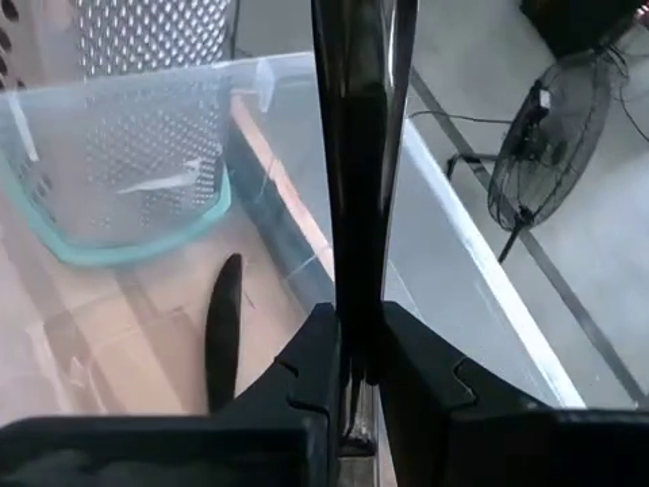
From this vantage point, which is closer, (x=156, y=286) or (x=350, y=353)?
(x=350, y=353)

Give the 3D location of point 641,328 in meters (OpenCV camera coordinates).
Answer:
(1.262, 0.337, 1.737)

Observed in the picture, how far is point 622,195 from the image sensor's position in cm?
206.0

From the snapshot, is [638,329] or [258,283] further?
[638,329]

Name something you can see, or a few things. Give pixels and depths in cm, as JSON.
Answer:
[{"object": "slim black-handled utensil", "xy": [354, 150], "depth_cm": 7.7}]

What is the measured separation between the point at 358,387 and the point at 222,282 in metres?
0.20

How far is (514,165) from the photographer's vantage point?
4.504 feet

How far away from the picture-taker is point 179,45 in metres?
0.15

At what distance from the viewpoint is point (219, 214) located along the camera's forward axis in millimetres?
281

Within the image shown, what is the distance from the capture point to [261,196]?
29.8 centimetres

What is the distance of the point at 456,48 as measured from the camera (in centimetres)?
199.1

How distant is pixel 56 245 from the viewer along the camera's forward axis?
0.23m

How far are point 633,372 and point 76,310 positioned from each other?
6.357ft

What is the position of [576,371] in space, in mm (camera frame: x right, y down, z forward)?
(877, 445, 1518)

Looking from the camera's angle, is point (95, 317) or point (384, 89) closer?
point (384, 89)

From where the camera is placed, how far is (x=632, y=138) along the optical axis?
231.3 centimetres

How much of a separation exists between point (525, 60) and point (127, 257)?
94.88 inches

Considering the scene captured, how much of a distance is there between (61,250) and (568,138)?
4.290ft
